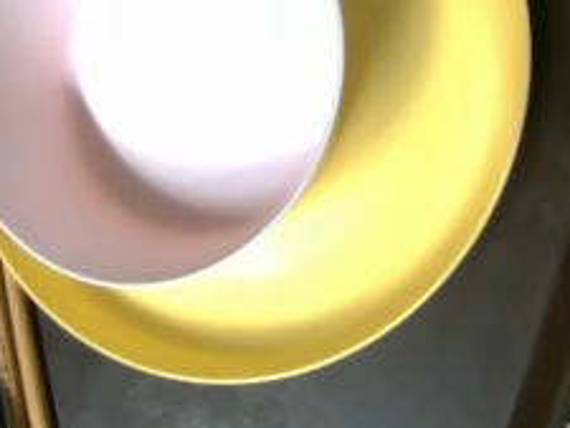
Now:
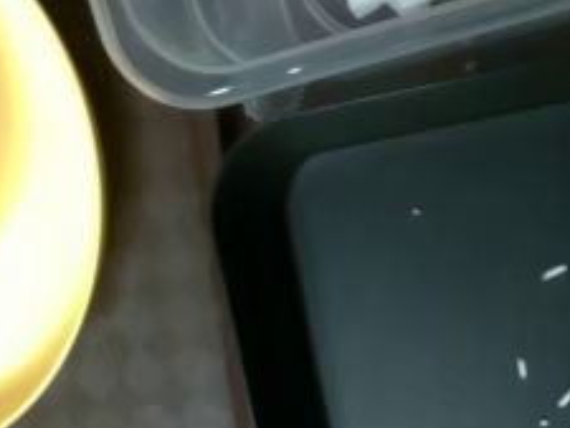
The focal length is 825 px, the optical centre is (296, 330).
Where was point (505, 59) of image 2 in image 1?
out of view
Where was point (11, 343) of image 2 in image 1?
[295, 294]
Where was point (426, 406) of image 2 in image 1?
out of view
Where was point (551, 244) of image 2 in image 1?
out of view
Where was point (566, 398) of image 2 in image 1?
out of view
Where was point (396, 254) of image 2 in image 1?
out of view
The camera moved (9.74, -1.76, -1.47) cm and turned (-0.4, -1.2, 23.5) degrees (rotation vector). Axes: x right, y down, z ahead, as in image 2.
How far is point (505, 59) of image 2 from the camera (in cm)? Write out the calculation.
Match in image 1: out of view, so can't triangulate
Depth ≈ 21.5 cm
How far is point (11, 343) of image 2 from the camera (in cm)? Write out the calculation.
Match in image 1: (295, 294)
Lens distortion: small
Without the rotation = (295, 294) rotated by (0.4, 1.2, -23.5) degrees = (296, 288)
Shift in x = 296 - 11 = 285 px
Pixels from centre = 296 - 296 = 0 px
Depth = (focal length * move right - pixels from centre * move ahead) / shift = (825 * 9.74 - 0 * (-1.47)) / 285 = (8035.5 - 0) / 285 = 8035.5 / 285 = 28.2 cm
